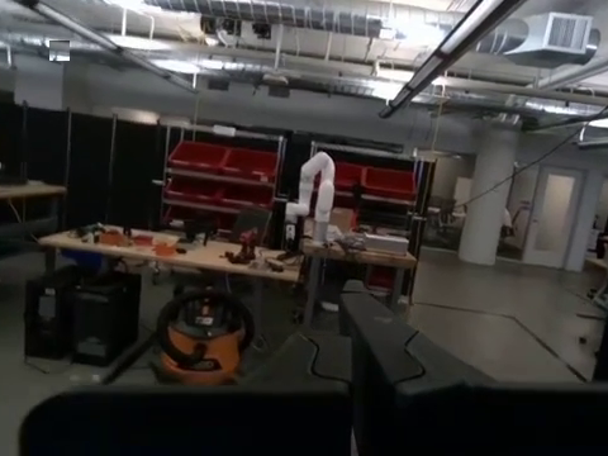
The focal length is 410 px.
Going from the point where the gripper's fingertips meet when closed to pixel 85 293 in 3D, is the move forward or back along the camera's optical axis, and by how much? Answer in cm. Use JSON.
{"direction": "forward", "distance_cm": 278.9}

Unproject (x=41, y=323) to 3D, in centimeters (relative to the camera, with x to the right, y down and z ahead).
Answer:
(-187.3, 68.3, 294.6)

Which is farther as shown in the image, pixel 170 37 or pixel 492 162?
pixel 492 162

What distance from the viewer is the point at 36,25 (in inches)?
193.30

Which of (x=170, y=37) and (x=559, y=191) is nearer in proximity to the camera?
(x=170, y=37)

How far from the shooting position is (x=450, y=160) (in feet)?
19.376

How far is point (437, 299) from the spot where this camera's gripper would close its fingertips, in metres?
5.219

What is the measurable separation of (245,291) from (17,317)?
202.0 centimetres

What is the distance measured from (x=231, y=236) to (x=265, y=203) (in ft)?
3.699

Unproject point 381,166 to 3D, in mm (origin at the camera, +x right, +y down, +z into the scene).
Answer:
(907, -711, 4740)

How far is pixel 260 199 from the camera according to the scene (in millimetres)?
4681

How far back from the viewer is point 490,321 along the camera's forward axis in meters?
4.516

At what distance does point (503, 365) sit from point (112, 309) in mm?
3205

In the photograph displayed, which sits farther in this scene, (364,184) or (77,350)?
(364,184)

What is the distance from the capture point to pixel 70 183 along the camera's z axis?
4749 mm

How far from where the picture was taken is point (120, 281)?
3116mm

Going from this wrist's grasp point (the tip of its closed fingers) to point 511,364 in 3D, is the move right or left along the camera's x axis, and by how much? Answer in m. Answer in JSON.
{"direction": "right", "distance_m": 1.816}

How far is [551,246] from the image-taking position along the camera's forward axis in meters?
6.022

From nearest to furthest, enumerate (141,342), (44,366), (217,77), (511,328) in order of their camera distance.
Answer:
(44,366)
(141,342)
(511,328)
(217,77)

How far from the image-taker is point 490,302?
499.9 centimetres

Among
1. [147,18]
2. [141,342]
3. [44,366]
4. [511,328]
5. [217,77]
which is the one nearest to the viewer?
[44,366]

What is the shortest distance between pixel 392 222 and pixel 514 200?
266.8 centimetres

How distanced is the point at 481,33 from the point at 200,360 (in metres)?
2.552

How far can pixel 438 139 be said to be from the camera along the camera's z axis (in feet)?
18.995

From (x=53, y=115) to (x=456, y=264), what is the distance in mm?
5883

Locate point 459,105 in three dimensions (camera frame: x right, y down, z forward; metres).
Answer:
(2.171, -1.707, 5.661)

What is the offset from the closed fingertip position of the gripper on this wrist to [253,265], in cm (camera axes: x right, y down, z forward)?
(-37.9, 25.6, 292.9)
